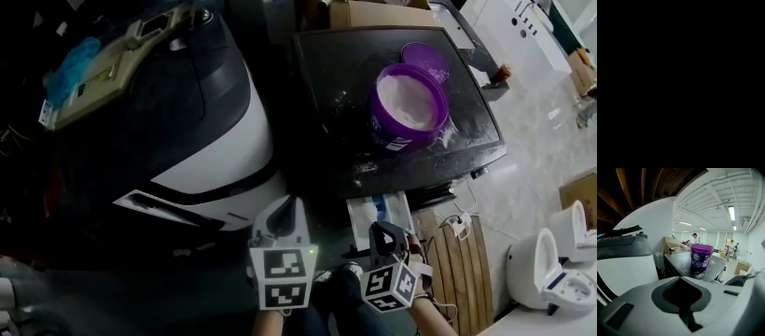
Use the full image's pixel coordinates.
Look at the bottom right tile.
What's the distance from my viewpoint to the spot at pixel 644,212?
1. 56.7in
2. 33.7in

2.

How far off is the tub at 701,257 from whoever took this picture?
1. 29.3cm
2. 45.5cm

1.

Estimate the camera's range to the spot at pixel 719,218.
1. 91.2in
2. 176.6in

1.

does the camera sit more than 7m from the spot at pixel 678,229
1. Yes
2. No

2.

